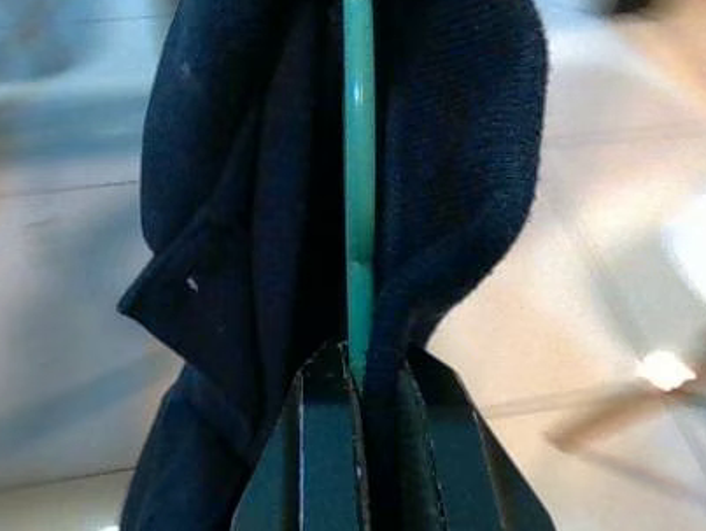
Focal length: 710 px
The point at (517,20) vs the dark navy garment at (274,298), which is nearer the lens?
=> Going with the point at (517,20).
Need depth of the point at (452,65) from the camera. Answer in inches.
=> 3.6 inches or so.
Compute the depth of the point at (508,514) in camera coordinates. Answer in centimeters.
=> Around 7.2 centimeters.
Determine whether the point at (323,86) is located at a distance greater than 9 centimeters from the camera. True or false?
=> true
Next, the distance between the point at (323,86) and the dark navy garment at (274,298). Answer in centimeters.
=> Roughly 4.0 centimeters.
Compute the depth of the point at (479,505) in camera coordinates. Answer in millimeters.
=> I'd say 70 millimeters.
